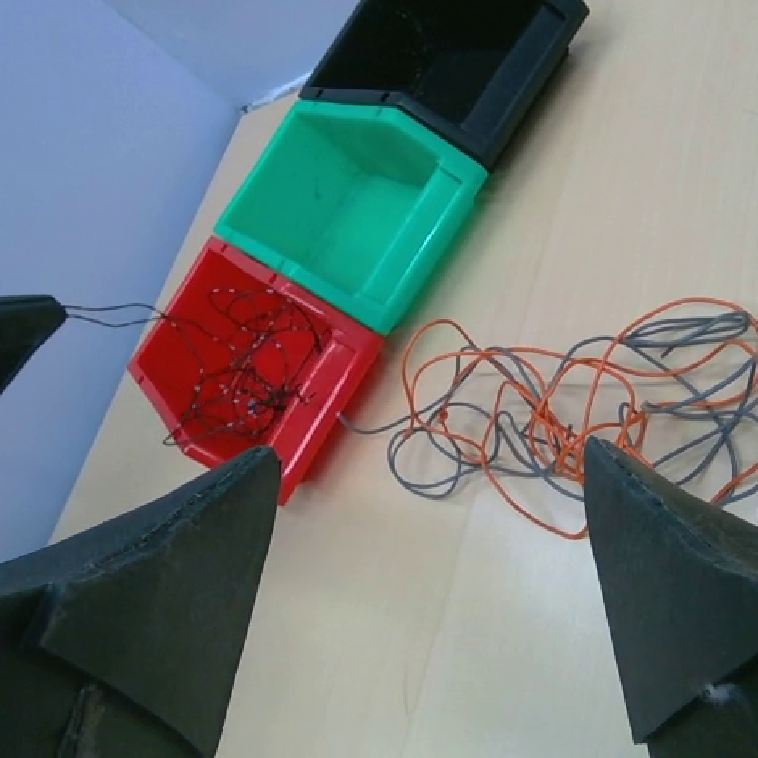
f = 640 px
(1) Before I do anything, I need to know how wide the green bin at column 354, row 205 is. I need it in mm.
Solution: It measures about 120 millimetres.
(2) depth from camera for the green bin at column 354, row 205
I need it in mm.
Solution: The camera is 515 millimetres from the green bin at column 354, row 205.
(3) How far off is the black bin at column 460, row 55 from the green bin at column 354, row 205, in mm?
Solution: They're about 146 millimetres apart.
